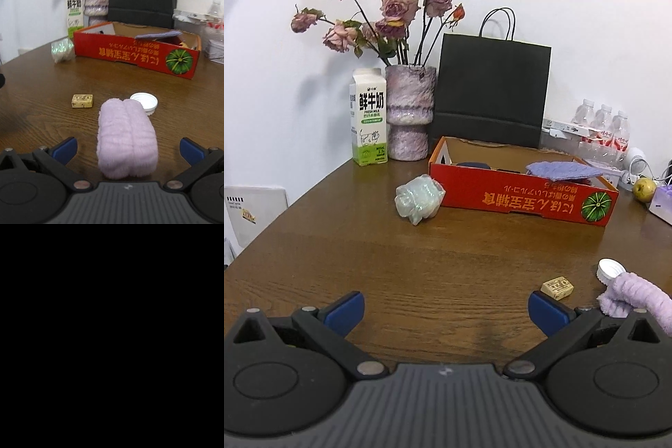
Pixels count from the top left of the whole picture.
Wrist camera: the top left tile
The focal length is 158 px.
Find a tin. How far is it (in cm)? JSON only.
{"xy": [222, 52], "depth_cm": 43.7}
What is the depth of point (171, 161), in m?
0.166
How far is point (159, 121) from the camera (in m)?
0.219
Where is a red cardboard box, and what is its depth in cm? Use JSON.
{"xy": [137, 54], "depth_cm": 34.8}
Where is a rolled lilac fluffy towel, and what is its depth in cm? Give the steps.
Pixel: (126, 128)
Edge pixels: (97, 140), (155, 134)
Span in the image = √((155 - 97)² + (140 - 134)²) = 58 px
Actual span ≈ 5.3 cm
Depth = focal length × actual span / span in the image = 158 × 5.3 / 58 = 14.4 cm
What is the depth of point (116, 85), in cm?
29.4
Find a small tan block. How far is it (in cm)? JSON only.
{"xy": [82, 100], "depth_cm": 22.9}
